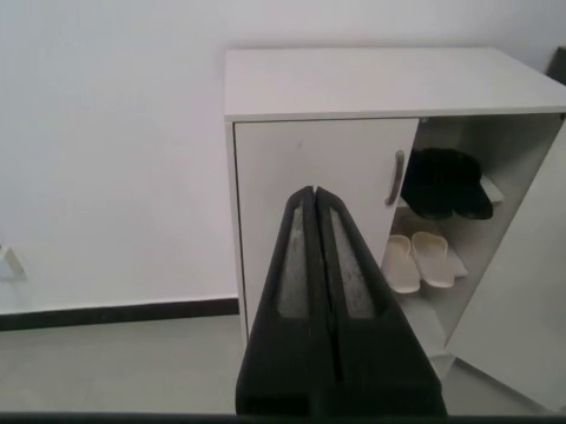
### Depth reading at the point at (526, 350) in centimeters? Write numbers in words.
eighty-nine centimetres

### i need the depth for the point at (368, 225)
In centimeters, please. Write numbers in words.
sixty-eight centimetres

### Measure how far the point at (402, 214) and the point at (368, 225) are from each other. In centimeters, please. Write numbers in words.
thirty-nine centimetres

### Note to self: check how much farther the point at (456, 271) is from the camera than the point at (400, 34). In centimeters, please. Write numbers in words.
sixteen centimetres

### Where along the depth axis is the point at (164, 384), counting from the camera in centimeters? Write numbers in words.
one hundred twelve centimetres

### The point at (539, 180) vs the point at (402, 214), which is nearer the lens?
the point at (539, 180)

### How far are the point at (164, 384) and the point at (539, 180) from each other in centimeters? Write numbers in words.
one hundred seven centimetres

